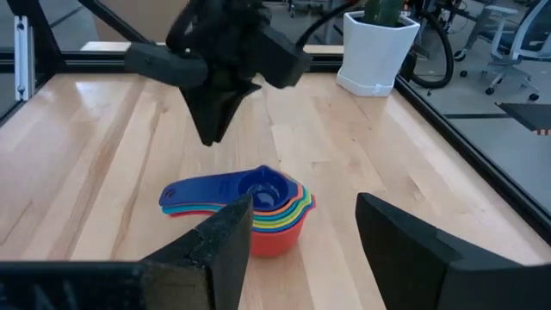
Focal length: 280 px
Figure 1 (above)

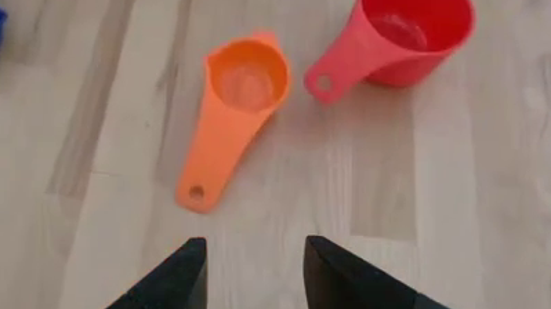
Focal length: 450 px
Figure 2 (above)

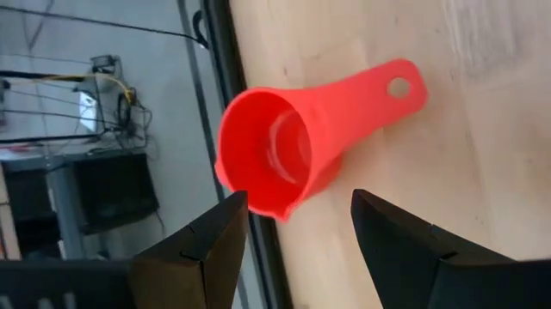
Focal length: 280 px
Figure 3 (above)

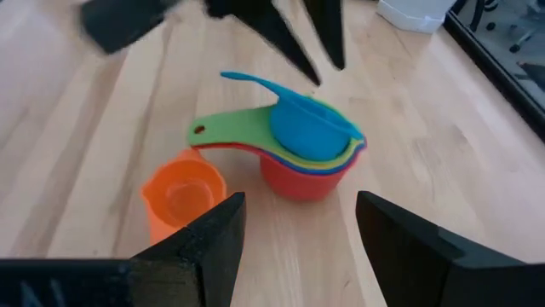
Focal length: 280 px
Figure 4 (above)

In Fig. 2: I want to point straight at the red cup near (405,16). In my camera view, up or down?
up
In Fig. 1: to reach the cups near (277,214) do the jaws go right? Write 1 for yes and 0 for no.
0
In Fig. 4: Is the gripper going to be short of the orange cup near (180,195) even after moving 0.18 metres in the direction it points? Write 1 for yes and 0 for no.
0
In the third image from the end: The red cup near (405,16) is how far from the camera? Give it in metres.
0.363
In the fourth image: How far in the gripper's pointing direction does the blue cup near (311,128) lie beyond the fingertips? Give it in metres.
0.102
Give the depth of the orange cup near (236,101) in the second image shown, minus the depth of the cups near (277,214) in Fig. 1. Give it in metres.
0.078
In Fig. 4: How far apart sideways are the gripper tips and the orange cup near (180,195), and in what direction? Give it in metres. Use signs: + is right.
-0.089
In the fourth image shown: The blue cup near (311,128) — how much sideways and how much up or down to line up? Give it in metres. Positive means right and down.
(0.017, -0.003)
